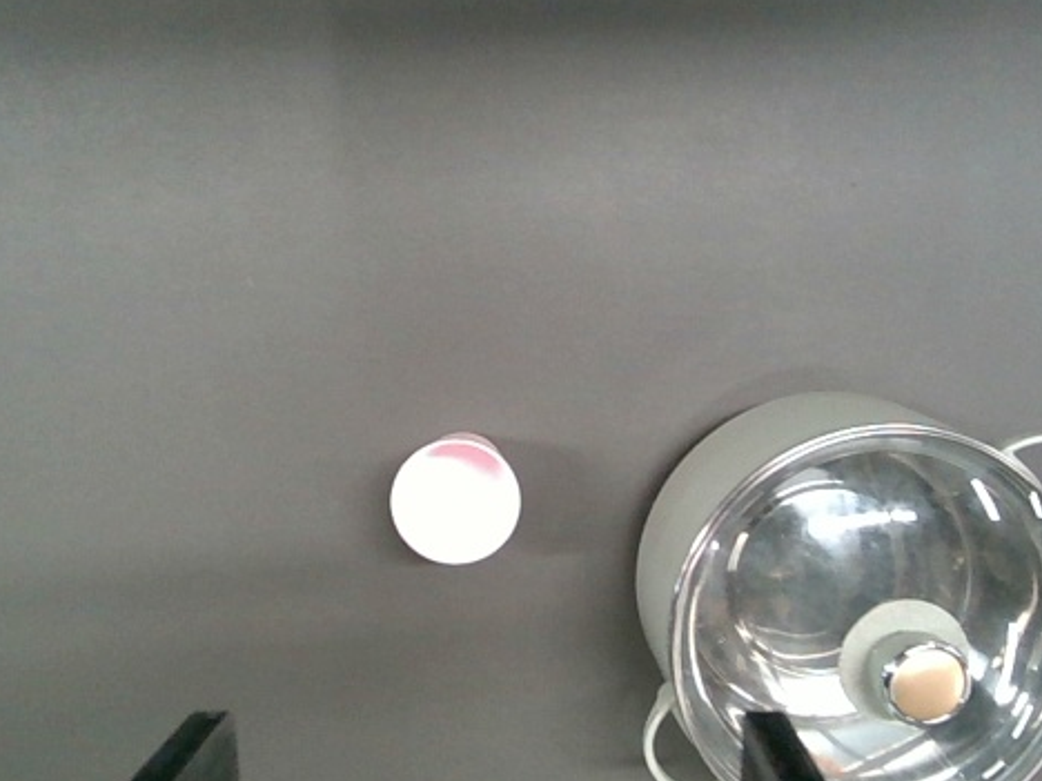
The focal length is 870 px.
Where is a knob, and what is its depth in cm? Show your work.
Position in the image: (913, 670)
Edges: (899, 712), (956, 655)
Size in pixels = sqrt((956 - 899)^2 + (712 - 655)^2) = 81 px
Actual size ≈ 4.0 cm
Depth = focal length * actual size / size in pixels = 870 * 4.0 / 81 = 43.0 cm
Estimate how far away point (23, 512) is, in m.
0.594
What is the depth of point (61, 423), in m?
0.584
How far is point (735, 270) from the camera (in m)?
0.577
